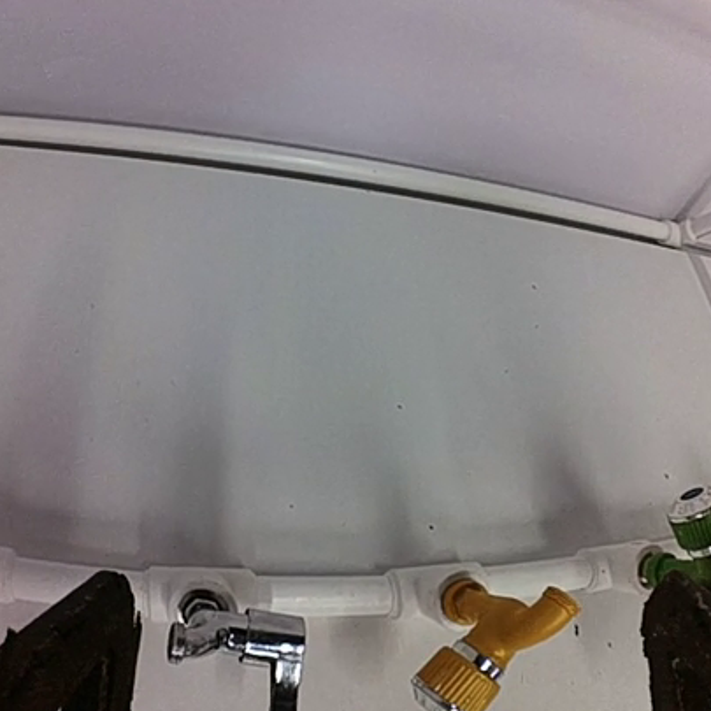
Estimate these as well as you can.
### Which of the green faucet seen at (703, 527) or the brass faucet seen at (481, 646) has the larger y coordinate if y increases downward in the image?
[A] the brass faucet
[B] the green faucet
A

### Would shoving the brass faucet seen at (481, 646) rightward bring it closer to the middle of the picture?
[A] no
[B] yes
A

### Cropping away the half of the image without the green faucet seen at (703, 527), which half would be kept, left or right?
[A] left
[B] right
B

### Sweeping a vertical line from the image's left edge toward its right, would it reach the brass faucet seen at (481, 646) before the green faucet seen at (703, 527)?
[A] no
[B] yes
B

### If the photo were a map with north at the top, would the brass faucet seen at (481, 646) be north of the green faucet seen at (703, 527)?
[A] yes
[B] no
B

